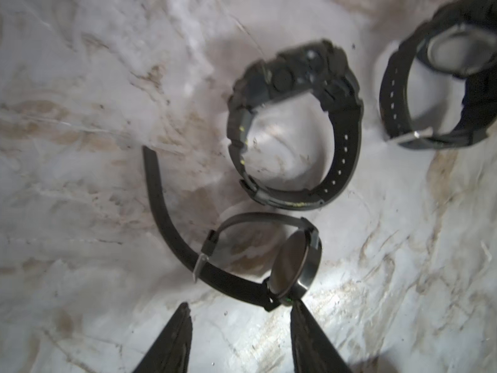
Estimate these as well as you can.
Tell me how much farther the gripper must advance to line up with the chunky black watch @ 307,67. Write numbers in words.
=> four centimetres
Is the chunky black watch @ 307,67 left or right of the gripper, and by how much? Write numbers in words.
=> right three centimetres
